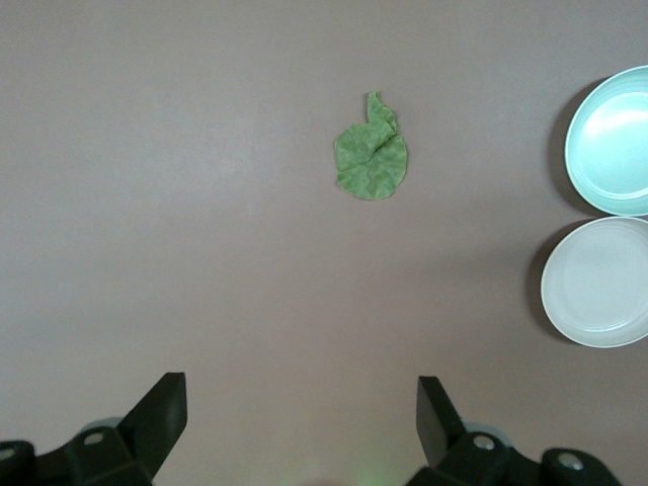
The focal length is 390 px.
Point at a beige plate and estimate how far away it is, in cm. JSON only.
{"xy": [597, 285], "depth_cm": 58.3}
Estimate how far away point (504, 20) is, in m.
0.528
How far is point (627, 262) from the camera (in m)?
0.575
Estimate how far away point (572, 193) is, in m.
0.567
